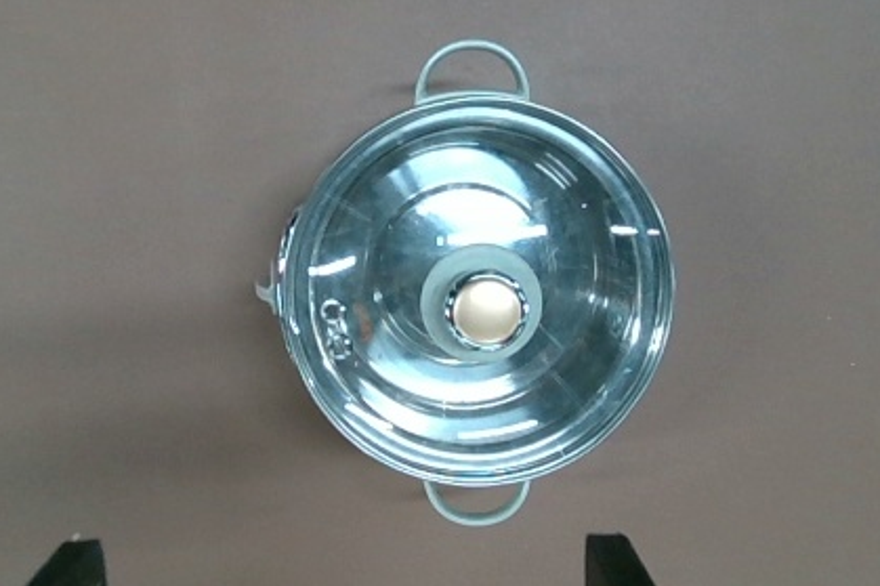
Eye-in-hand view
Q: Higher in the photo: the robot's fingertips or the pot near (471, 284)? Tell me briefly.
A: In the photo, the pot near (471, 284) appears higher than the robot's fingertips.
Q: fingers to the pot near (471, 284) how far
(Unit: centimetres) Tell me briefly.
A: Estimated at 29.2 centimeters.
